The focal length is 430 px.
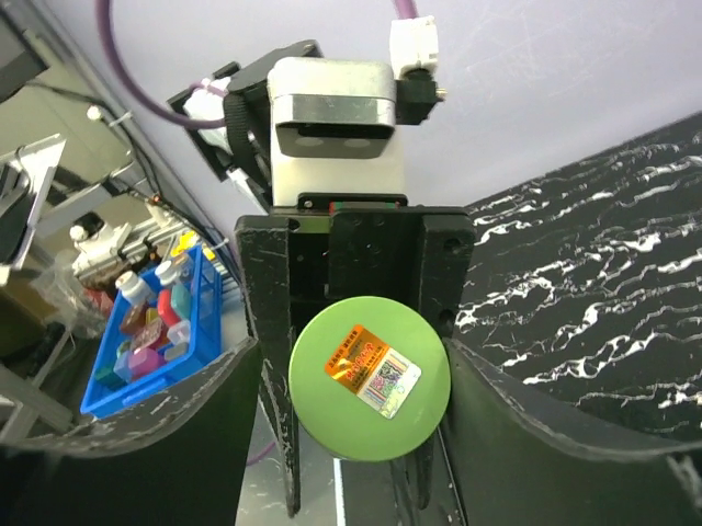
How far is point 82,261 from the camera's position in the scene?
3.293 feet

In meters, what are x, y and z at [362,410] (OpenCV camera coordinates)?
(0.002, 0.043, 0.130)

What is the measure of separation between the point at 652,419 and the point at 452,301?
34.3cm

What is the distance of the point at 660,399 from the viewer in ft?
1.347

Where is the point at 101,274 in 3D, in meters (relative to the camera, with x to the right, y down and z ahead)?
(-0.612, 0.017, 1.028)

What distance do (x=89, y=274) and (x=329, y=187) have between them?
1041 mm

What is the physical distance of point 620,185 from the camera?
2.075ft

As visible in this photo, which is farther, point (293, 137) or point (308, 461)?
point (308, 461)

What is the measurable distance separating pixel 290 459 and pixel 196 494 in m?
0.098

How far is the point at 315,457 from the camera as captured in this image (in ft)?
1.684

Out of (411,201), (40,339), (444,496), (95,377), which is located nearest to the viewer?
(444,496)

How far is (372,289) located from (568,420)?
0.432 feet

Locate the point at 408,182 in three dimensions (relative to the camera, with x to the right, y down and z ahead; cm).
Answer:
(9.9, -15.9, 80.1)

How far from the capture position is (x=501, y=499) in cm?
9.6

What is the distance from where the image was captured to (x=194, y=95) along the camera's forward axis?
443mm

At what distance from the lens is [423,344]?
13.8 cm

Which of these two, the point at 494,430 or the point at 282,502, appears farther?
the point at 282,502

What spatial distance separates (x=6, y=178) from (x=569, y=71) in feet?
2.661

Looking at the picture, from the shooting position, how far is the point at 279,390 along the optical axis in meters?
0.182

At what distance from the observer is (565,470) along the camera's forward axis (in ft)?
0.225

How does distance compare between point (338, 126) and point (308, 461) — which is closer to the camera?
point (338, 126)

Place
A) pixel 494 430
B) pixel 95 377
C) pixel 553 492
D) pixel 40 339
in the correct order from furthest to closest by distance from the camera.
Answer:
pixel 40 339
pixel 95 377
pixel 494 430
pixel 553 492

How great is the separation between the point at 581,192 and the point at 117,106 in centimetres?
66.9
